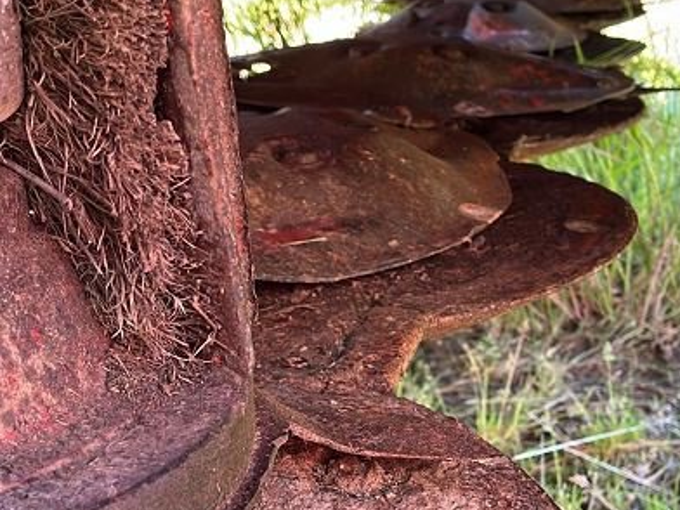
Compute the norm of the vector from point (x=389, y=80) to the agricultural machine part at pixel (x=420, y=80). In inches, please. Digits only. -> 1.3
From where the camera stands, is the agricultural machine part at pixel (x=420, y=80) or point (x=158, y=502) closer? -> point (x=158, y=502)
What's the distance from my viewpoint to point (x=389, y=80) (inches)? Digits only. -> 85.6
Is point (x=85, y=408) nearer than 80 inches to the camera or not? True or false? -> True.
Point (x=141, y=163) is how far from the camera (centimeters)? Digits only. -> 136.2
